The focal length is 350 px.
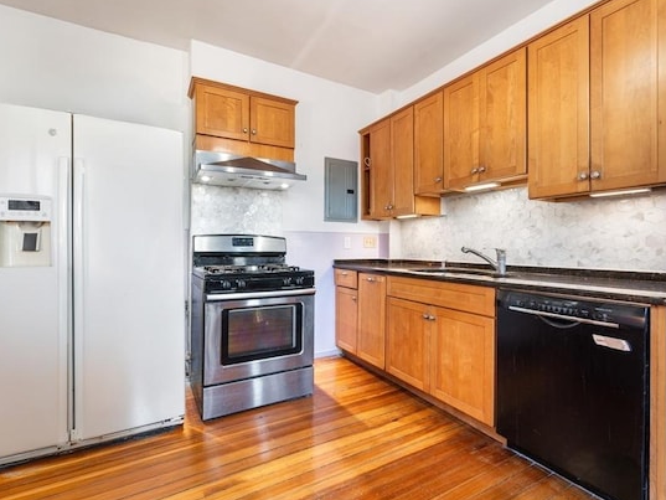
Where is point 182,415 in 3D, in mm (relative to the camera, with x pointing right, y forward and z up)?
(-913, 2142, -1005)

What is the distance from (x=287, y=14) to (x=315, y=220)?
65.7 inches

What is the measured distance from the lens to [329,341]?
351 centimetres

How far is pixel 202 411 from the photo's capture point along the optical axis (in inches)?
88.2

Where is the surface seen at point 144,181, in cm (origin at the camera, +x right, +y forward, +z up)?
(-108, 203, 39)

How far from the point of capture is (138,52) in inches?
112

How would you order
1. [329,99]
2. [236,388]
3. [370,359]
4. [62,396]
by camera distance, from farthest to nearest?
1. [329,99]
2. [370,359]
3. [236,388]
4. [62,396]

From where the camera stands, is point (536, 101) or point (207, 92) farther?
point (207, 92)

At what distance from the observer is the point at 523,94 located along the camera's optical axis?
2.17 metres

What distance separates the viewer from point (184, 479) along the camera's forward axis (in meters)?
1.67

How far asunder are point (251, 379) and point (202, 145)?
5.73ft

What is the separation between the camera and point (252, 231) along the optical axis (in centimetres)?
310

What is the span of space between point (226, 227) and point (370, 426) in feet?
6.18

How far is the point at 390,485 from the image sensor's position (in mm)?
1626

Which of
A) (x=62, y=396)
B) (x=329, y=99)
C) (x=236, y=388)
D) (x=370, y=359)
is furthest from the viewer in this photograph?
(x=329, y=99)

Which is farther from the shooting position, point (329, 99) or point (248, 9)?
point (329, 99)

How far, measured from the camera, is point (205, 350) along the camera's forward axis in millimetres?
2253

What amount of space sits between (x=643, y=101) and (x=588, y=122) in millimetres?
231

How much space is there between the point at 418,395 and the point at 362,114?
9.13ft

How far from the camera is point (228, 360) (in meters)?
2.32

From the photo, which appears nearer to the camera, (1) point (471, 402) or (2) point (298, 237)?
(1) point (471, 402)

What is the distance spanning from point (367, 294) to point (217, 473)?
170cm

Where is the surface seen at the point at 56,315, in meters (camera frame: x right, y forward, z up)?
(-1.43, 1.83, -0.34)
